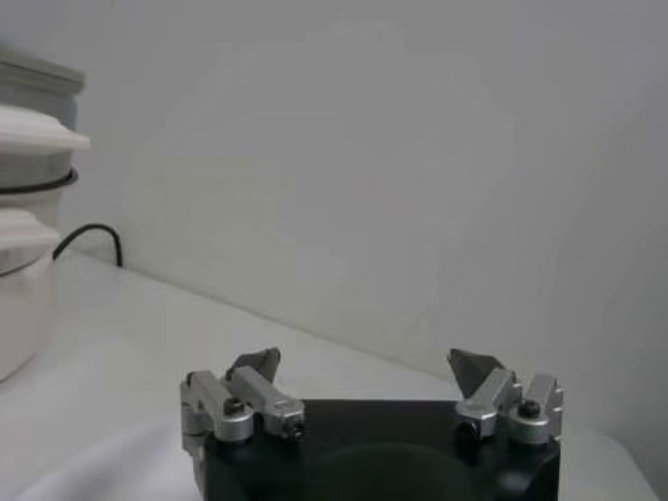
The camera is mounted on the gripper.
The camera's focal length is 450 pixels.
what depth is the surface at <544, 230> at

~44.8 centimeters

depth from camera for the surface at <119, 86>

~56.7 centimeters

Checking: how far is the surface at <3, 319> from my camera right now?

~30.4 centimeters

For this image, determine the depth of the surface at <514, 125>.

~44.0 centimeters

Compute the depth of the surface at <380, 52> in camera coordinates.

~46.8 centimeters

